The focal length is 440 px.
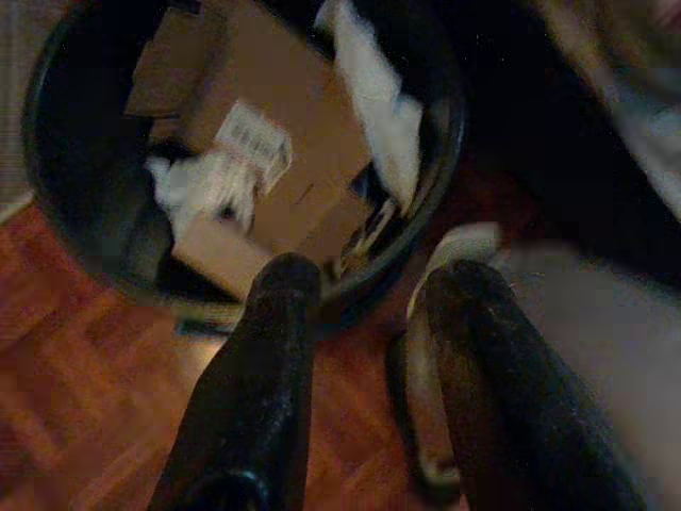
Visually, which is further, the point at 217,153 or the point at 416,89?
the point at 217,153

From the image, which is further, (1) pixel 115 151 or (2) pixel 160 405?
(2) pixel 160 405

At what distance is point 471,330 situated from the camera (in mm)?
75

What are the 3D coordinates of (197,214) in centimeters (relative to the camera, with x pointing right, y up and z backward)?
(-10.7, 3.3, -31.3)

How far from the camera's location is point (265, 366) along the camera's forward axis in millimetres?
63

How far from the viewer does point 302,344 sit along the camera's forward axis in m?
0.07

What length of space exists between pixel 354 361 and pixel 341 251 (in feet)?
0.70

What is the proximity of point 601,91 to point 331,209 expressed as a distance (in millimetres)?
227

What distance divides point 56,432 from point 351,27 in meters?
0.52

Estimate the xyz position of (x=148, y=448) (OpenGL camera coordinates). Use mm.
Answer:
(-219, -212, -480)

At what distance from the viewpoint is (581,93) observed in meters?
0.34

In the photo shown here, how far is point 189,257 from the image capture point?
300 mm

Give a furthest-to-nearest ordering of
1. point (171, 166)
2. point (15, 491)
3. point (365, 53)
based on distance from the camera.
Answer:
point (15, 491), point (171, 166), point (365, 53)

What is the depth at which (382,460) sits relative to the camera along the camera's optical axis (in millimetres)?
475

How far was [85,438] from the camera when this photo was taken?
0.48m

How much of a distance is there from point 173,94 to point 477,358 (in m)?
0.37

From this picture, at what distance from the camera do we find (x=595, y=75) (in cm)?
32.0

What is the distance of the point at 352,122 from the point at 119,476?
45.7 cm

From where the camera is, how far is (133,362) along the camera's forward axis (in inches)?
19.58

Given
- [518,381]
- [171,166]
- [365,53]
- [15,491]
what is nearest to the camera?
[518,381]

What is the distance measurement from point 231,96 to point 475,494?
0.37 meters

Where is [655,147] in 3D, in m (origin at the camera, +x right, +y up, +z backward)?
(0.233, 0.084, -0.315)
